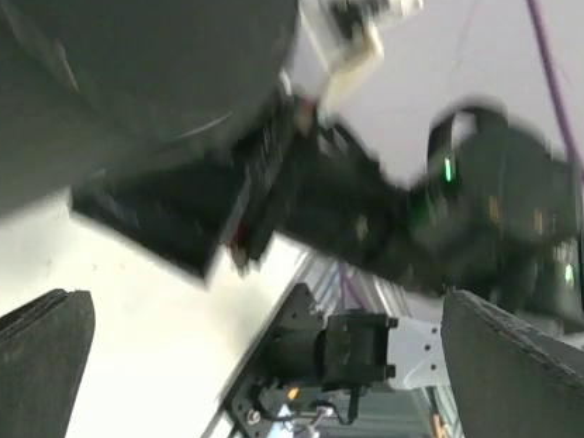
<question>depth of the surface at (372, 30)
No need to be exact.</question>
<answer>30 centimeters.</answer>
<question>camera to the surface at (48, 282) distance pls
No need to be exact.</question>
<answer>46 centimeters.</answer>
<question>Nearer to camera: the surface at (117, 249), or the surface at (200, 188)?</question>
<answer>The surface at (200, 188).</answer>
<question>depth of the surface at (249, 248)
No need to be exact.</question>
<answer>30 centimeters.</answer>
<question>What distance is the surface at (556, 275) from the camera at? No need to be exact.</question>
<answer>31 centimeters.</answer>
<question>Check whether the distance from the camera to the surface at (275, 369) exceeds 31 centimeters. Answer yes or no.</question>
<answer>Yes.</answer>
